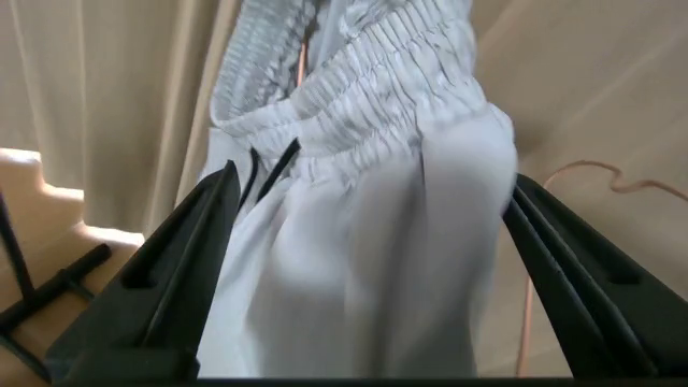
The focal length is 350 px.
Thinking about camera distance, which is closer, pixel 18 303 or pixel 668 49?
pixel 668 49

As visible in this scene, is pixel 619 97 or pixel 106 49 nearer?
pixel 619 97

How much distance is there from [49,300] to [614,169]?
3.604 feet

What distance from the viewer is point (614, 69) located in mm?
274

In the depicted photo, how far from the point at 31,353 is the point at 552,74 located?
1069 millimetres

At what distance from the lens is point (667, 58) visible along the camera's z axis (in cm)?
25.8

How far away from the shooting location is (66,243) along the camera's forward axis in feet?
2.88

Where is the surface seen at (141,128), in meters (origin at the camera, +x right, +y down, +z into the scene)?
(-0.307, -0.103, 0.528)

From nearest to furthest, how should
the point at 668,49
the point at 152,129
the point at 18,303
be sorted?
the point at 668,49 < the point at 152,129 < the point at 18,303

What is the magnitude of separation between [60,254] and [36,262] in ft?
0.16

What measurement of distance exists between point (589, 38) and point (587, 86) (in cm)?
4.1

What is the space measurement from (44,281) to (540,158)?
1.06m

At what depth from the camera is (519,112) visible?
0.32 metres

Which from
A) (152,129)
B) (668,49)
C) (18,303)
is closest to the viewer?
(668,49)

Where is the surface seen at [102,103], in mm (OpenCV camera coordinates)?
(-363, -140, 522)

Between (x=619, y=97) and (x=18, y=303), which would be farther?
(x=18, y=303)

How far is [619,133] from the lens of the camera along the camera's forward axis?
302mm

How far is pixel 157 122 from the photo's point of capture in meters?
0.51

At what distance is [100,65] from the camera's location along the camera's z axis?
18.99 inches

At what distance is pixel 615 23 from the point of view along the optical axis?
25.2cm

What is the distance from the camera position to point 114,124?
1.765 ft

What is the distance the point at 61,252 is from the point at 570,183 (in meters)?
1.08

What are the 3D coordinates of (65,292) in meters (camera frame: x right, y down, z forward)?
(-0.671, 0.234, 0.833)
